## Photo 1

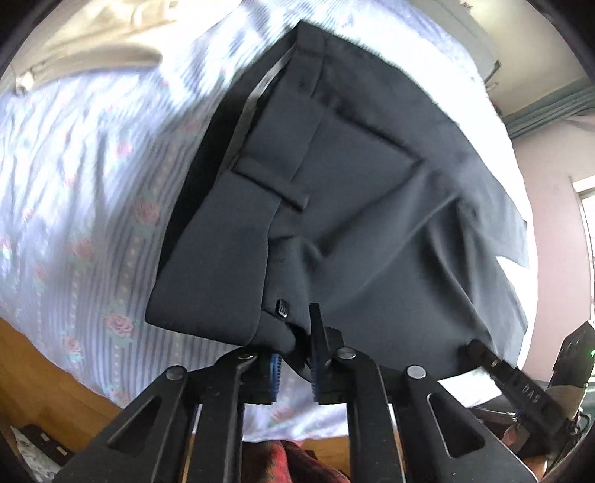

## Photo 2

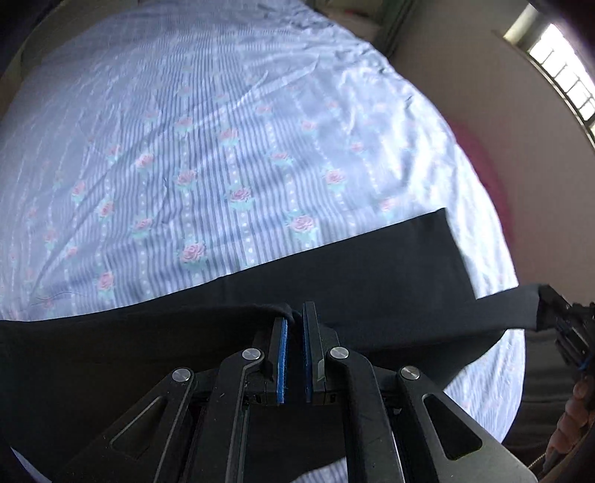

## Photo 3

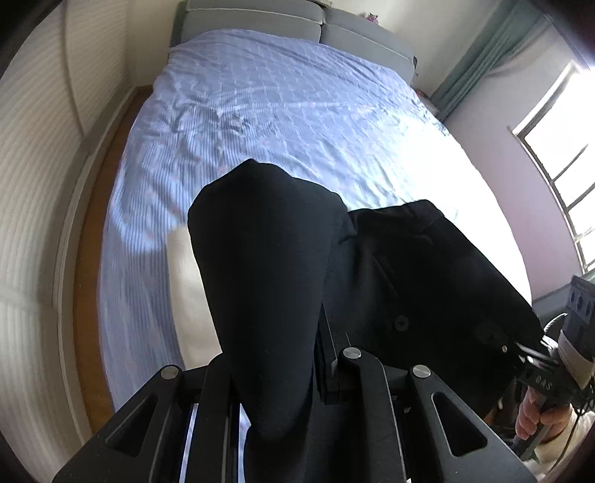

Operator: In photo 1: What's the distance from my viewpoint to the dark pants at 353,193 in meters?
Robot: 0.160
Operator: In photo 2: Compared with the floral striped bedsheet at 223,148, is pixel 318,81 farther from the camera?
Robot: Yes
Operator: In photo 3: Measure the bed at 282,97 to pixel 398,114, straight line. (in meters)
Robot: 0.625
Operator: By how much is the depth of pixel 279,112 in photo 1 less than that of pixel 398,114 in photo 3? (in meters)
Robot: 0.745
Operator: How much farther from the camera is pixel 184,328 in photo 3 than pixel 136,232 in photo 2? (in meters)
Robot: 0.089
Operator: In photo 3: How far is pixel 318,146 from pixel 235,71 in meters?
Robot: 0.513
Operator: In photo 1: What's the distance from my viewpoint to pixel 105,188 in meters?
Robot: 0.120
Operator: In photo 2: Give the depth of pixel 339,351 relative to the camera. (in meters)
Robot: 0.080
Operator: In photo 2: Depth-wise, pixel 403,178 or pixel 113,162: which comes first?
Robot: pixel 113,162
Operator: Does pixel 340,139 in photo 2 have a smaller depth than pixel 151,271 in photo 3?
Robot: Yes
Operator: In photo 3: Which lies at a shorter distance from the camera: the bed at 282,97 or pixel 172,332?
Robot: pixel 172,332
